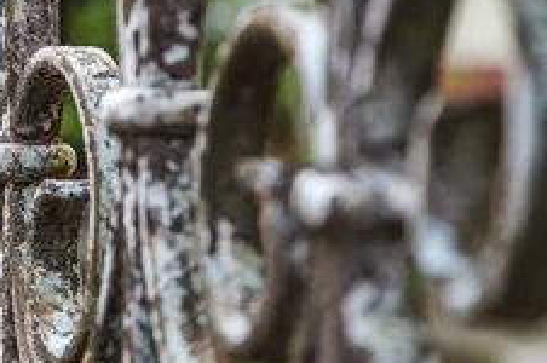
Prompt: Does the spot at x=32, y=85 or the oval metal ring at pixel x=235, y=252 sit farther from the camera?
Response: the spot at x=32, y=85

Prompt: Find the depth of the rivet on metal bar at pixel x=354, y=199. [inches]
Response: 24.7 inches

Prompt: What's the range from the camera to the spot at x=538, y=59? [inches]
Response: 22.8 inches

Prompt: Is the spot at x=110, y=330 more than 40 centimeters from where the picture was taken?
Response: yes

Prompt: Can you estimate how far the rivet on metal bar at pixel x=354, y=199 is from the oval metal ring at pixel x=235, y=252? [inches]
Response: 2.7 inches

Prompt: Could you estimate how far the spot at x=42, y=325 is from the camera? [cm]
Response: 80.6 centimeters

